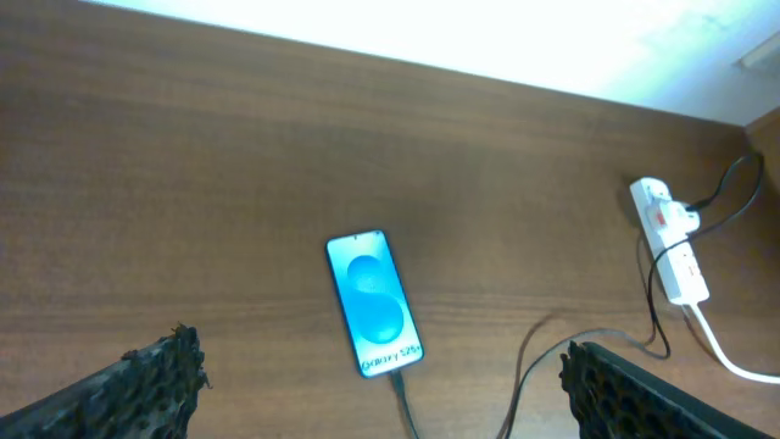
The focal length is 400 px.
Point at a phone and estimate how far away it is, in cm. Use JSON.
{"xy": [374, 305], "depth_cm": 44.7}
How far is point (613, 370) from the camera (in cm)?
7.8
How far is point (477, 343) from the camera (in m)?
0.472
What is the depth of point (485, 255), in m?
0.529
